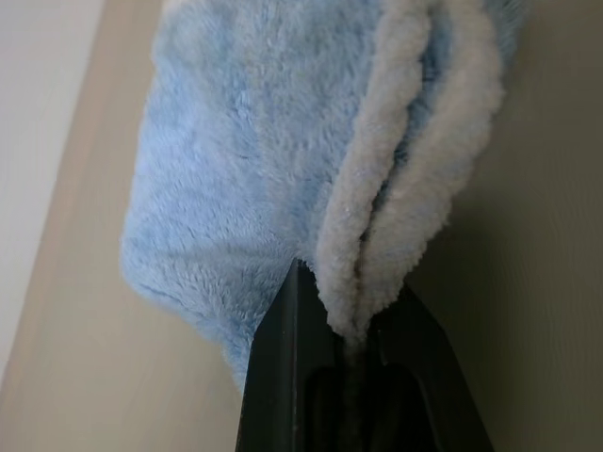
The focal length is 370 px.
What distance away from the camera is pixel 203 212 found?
102 mm

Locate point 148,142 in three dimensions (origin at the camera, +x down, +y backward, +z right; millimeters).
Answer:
(-26, -114, -46)

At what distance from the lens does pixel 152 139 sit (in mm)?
112

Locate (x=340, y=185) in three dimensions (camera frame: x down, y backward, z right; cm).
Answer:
(-0.7, -6.1, 0.7)

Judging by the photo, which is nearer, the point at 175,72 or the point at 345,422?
the point at 345,422

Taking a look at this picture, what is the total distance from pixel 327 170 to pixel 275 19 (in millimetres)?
33

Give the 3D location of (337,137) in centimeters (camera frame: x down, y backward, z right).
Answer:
(-1.7, -7.2, 0.8)

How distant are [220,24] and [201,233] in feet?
0.171

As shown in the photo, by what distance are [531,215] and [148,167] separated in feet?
0.336

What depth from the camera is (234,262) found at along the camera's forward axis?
96 millimetres

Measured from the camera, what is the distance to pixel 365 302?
63mm

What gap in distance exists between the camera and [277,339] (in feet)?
0.202

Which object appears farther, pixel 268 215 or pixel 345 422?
pixel 268 215

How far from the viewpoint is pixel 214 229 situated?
0.100 metres

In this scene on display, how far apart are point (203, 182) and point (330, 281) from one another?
0.054 m

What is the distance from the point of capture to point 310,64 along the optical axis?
72 mm

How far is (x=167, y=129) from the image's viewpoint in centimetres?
10.8

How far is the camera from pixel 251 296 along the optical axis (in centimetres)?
9.3

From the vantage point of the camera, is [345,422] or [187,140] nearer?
[345,422]

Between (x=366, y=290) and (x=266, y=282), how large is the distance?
3.5 cm

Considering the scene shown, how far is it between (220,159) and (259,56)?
28 mm
